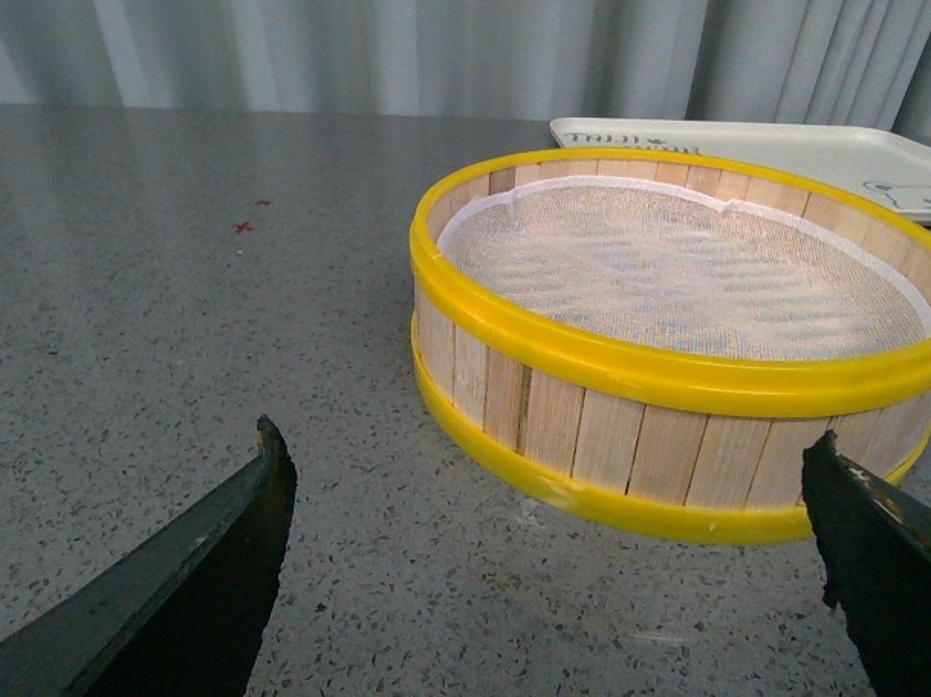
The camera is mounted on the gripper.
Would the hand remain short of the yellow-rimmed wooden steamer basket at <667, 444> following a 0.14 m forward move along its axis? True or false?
false
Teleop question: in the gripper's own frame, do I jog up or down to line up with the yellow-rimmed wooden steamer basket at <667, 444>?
down
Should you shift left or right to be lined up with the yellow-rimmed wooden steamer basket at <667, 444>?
right
